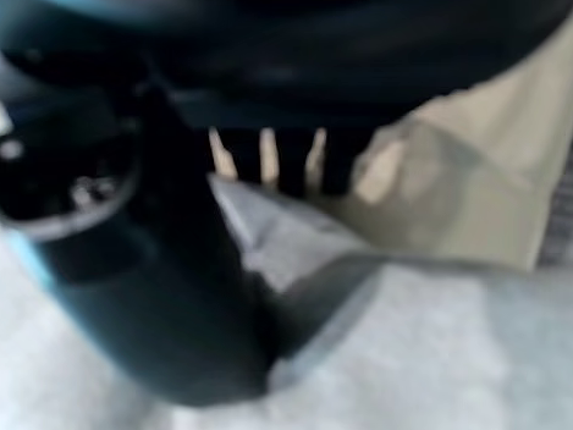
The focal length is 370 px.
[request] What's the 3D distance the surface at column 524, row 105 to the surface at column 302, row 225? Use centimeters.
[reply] around 11.0 cm
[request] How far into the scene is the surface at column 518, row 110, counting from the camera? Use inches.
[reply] around 5.9 in
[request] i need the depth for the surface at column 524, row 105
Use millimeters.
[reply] around 150 mm
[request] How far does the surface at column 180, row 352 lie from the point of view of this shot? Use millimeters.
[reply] around 66 mm
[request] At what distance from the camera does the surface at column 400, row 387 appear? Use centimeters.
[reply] around 6.9 cm
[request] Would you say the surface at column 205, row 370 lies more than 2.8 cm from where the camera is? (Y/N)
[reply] Y
